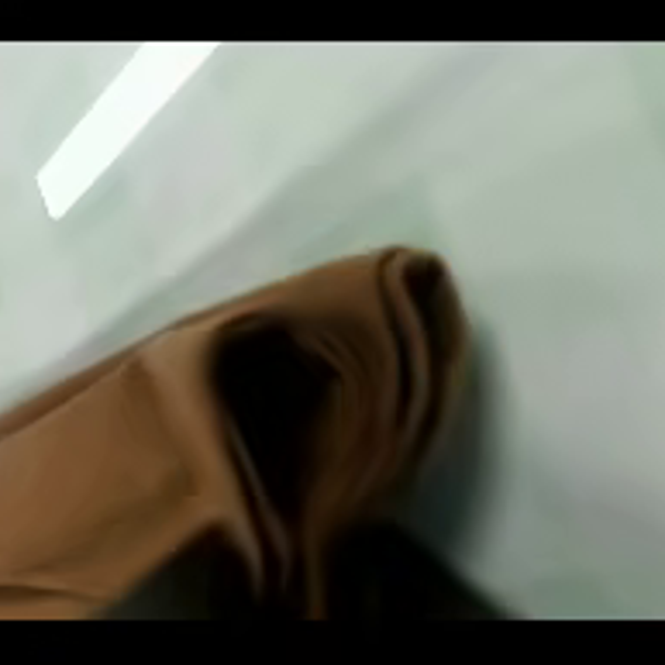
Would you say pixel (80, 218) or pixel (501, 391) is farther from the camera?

Pixel (80, 218).

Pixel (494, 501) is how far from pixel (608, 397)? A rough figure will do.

3 centimeters.

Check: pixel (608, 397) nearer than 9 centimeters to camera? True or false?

False.

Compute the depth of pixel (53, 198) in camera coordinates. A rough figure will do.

23 centimeters.

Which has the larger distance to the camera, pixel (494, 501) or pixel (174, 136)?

Pixel (174, 136).

